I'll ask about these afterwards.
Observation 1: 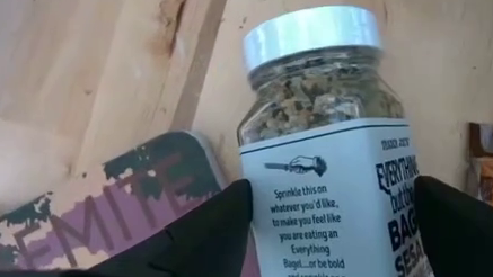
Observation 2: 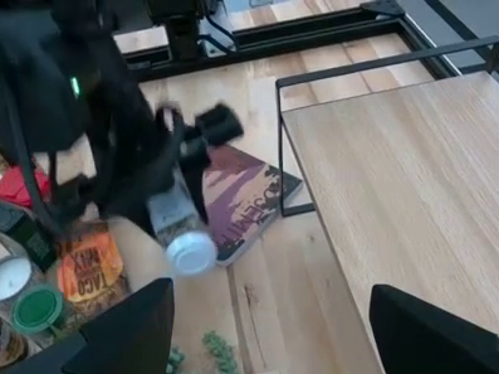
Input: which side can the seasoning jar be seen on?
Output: left
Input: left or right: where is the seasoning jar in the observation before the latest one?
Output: right
